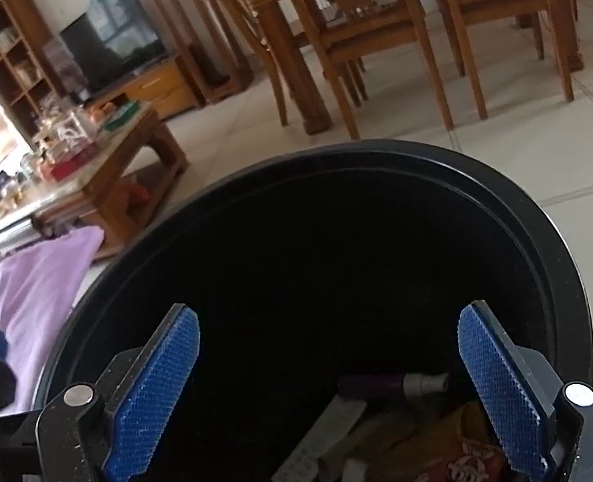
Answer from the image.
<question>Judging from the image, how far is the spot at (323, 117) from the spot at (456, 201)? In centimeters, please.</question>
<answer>I'd say 187.9 cm.</answer>
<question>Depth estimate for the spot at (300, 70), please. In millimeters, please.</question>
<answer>It's roughly 1838 mm from the lens.</answer>
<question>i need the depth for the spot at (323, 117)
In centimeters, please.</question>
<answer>199.4 cm, roughly.</answer>
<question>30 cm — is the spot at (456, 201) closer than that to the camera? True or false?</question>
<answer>True</answer>
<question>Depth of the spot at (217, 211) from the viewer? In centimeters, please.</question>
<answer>28.8 cm, roughly.</answer>
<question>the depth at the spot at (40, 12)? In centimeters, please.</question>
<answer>320.3 cm.</answer>
